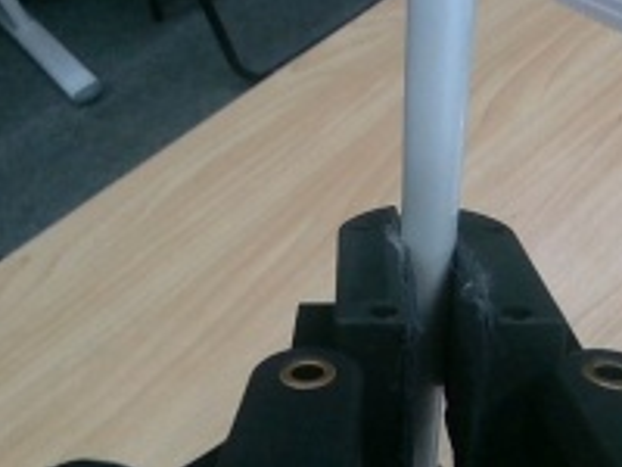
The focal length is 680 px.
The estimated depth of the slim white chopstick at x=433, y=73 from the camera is 8.2 cm.
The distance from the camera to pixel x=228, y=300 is 34.9 cm.
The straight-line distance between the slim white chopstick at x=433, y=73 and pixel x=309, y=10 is 150.7 cm.
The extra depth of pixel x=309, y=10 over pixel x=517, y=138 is 114.2 cm.
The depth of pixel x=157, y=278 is 36.7 cm.
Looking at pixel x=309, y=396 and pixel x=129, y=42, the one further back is pixel x=129, y=42.
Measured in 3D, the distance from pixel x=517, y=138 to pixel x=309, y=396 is 33.1 cm.
